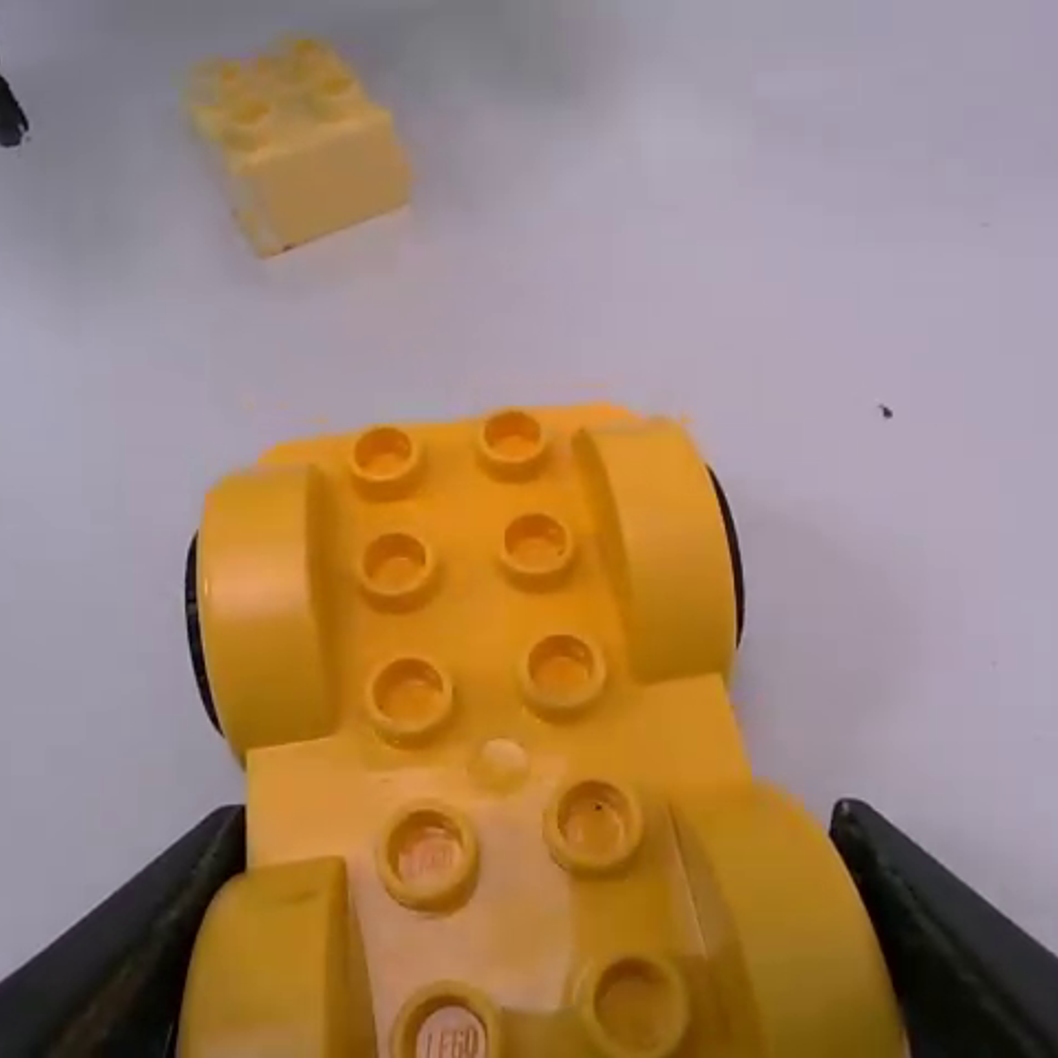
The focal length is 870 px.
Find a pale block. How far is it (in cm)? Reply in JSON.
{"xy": [303, 150], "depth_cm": 15.8}
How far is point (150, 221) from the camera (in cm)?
17.9
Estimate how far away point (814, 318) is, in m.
0.15
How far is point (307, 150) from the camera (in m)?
0.16
